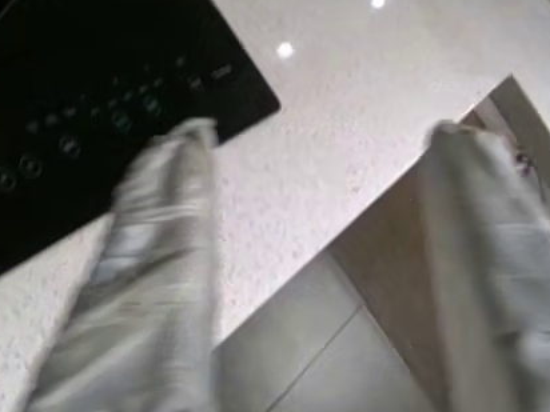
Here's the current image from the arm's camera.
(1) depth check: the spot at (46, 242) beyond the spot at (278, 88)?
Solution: No
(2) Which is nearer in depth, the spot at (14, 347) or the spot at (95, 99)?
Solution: The spot at (14, 347)
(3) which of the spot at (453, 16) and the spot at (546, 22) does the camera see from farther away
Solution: The spot at (546, 22)
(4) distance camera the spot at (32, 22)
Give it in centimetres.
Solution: Approx. 49.0 cm
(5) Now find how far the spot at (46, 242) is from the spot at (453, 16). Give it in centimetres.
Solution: Approx. 57.4 cm
